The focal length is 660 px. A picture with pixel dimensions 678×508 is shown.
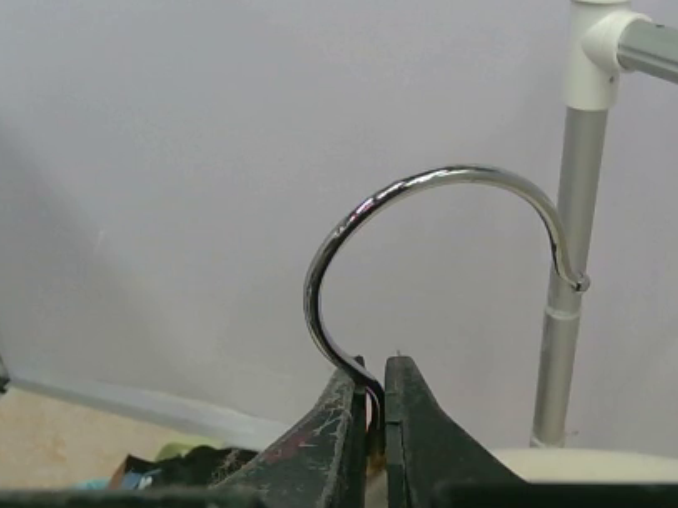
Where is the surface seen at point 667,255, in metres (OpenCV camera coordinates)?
(0.258, 0.001, 0.492)

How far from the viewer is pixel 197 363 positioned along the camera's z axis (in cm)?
79.2

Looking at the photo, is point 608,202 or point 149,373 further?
point 149,373

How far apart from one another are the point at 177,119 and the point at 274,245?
144mm

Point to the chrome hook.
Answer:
(428,179)

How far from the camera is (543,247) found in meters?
0.531

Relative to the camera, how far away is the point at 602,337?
557 millimetres

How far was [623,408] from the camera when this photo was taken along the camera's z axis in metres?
0.591

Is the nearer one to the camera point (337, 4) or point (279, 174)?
point (337, 4)

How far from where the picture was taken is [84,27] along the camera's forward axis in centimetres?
57.5

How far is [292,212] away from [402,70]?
17.7 cm

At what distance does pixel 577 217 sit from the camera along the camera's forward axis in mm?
339

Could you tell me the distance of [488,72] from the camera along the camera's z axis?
467mm

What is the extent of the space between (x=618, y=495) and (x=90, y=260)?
772mm

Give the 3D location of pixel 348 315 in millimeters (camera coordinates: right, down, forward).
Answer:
(11, 62, 658)

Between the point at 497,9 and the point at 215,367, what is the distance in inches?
20.53

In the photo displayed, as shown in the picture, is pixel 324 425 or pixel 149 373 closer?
pixel 324 425

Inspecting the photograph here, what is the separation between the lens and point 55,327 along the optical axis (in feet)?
2.782
